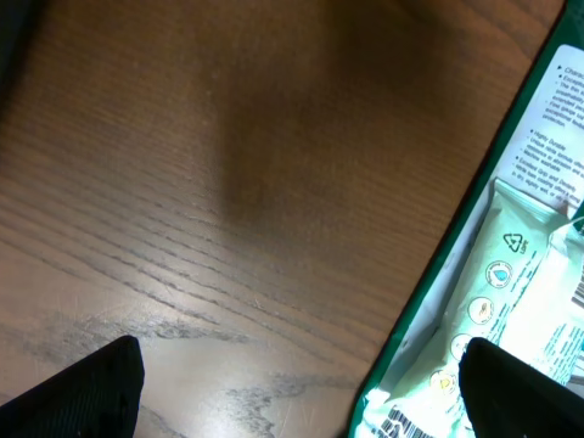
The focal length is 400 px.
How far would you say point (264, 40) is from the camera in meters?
0.190

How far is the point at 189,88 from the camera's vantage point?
19.0cm

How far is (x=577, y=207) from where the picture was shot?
0.200m

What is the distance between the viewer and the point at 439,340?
0.622 feet

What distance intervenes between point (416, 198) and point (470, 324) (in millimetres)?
67

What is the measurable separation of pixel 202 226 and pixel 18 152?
0.092 metres

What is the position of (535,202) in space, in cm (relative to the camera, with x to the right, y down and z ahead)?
(12.6, -0.9, 20.0)

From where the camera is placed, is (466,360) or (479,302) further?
(479,302)

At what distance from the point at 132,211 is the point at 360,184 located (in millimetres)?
115

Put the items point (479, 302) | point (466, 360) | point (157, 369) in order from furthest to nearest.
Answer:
point (157, 369) → point (479, 302) → point (466, 360)

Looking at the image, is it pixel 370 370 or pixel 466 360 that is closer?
pixel 466 360

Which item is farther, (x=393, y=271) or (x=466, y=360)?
(x=393, y=271)

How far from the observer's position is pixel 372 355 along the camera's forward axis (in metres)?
0.215

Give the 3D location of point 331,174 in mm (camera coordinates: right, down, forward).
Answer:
(20, -23, 201)

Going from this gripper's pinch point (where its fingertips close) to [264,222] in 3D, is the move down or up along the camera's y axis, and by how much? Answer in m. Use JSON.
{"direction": "up", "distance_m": 0.032}

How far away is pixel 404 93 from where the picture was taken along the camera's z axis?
0.199 meters

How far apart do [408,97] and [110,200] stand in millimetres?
157

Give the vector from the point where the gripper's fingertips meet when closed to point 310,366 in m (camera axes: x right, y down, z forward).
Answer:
(0.009, 0.046, 0.117)

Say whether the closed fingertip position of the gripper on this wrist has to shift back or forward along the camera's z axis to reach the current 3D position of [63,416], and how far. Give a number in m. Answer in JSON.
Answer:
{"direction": "back", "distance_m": 0.027}

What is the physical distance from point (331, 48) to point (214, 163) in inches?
3.18

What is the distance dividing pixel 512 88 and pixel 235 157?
5.88 inches

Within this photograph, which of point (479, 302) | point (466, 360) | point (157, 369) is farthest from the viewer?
point (157, 369)

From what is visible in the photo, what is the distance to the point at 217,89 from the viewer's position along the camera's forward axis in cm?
19.1

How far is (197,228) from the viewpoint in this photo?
198 mm

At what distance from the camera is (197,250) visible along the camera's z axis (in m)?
0.200

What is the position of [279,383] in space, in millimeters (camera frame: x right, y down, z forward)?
(-7, 89, 212)

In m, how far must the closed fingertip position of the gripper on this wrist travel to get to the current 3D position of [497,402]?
0.044
